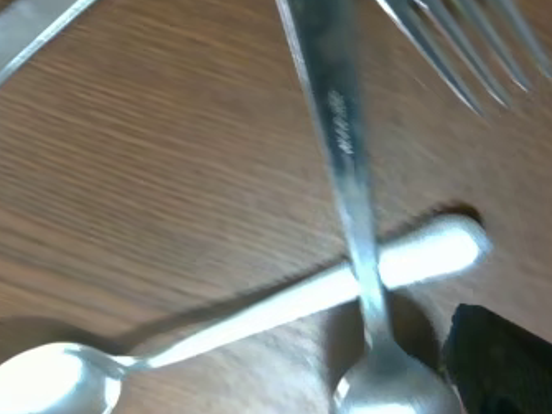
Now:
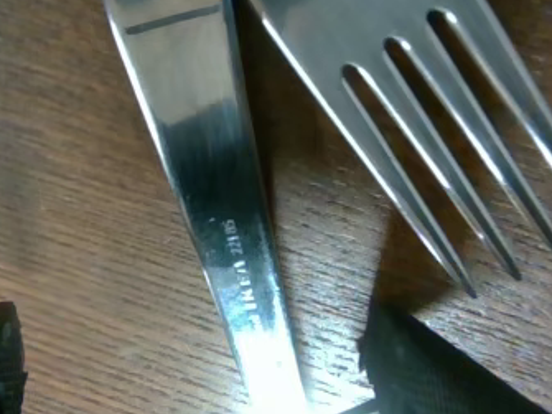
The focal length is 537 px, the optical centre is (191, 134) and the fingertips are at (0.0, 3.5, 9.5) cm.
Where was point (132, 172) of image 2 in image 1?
[269, 70]
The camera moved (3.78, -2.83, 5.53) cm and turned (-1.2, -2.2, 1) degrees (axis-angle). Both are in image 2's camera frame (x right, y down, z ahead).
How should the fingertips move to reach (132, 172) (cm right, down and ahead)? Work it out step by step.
Same point in image 1: (269, 70)
Lens distortion: small
Without the rotation = (269, 70) rotated by (1.2, 2.2, -1) degrees = (289, 57)
Parallax in x = 289 − 132 = 157 px
Pixels from centre = 289 − 191 = 98 px
Depth = (focal length × move right − pixels from centre × move ahead) ÷ parallax = (537 × 3.78 − 98 × 5.53) ÷ 157 = (2029.86 − 541.94) ÷ 157 = 1487.92 ÷ 157 = 9.5 cm
Right of the camera = (x − centre x) × depth ÷ focal length = (132 − 191) × 9.5 ÷ 537 = -1.0 cm
Down from the camera = (y − centre y) × depth ÷ focal length = (172 − 134) × 9.5 ÷ 537 = 0.7 cm
Offset = (right, down, depth) − fingertips = (-1.0, 0.7, 9.5) − (0.0, 3.5, 9.5) = (-1.0, -2.8, 0.0) cm
Would the fingertips close on that exact spot? no
